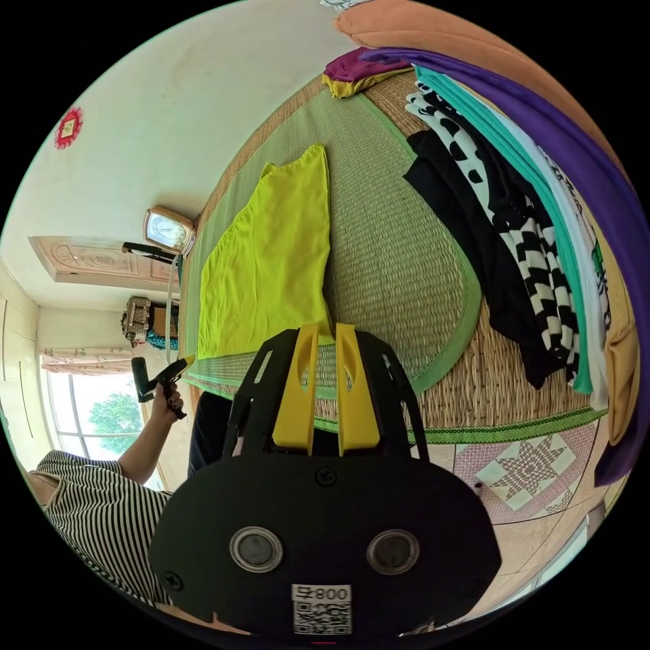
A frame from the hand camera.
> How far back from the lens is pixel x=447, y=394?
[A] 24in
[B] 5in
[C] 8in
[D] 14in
[B] 5in
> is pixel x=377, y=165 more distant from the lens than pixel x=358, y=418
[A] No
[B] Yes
[B] Yes
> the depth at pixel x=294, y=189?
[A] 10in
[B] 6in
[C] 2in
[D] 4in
[A] 10in
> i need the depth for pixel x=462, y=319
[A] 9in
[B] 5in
[B] 5in
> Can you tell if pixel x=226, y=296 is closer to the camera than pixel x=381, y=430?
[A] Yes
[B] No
[B] No
